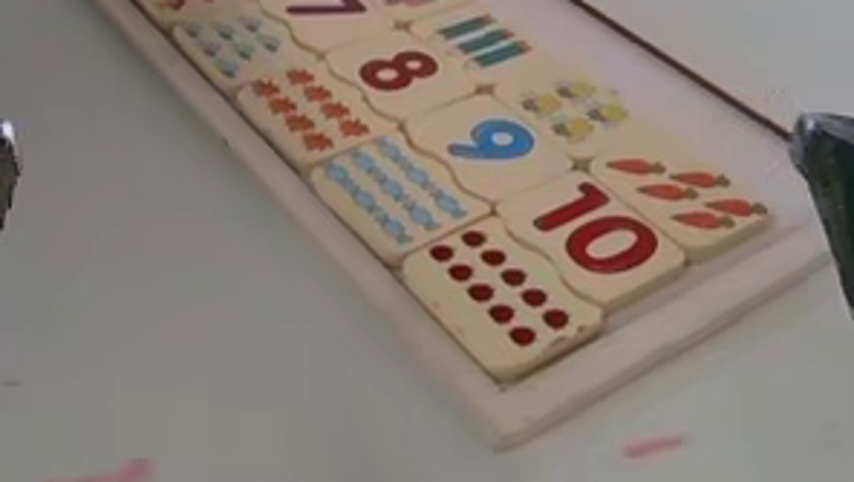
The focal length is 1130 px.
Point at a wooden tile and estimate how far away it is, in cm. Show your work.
Pixel: (610, 255)
Opposite edges: (536, 190), (651, 291)
Span in the image = √((651 − 536)² + (291 − 190)²) = 153 px
Actual span ≈ 3.5 cm
Depth = focal length × actual span / span in the image = 1130 × 3.5 / 153 = 25.8 cm
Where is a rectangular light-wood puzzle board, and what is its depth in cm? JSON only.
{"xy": [561, 206], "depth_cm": 25.4}
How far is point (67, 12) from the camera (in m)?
0.33
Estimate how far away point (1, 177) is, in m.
0.10
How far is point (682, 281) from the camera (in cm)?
23.9
